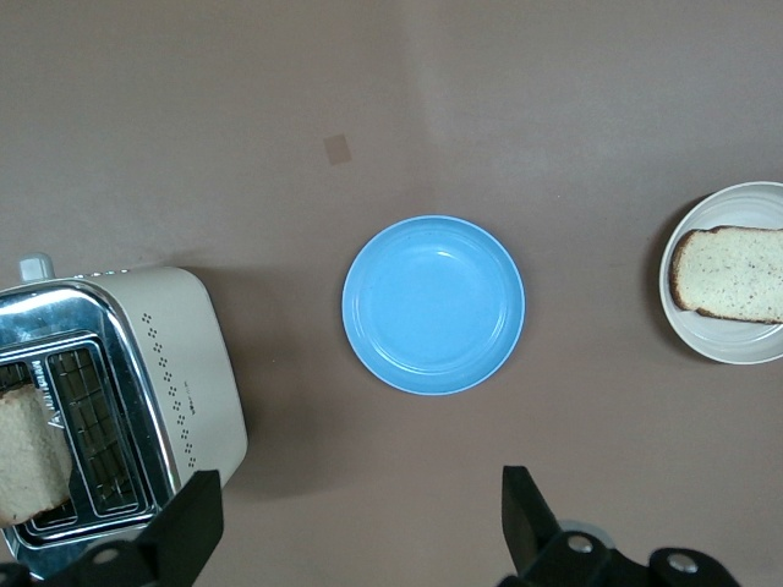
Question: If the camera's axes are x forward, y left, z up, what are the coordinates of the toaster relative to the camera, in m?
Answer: 0.367, 0.214, -0.039

